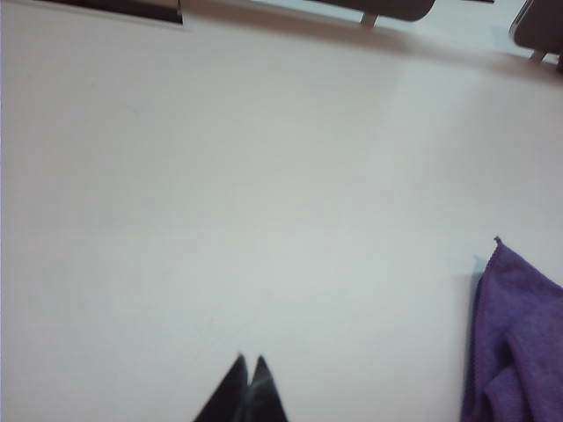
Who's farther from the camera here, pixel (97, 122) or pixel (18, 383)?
pixel (97, 122)
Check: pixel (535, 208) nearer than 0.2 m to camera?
no
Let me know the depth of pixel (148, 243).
0.246 m
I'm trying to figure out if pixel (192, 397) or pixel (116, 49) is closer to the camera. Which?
pixel (192, 397)
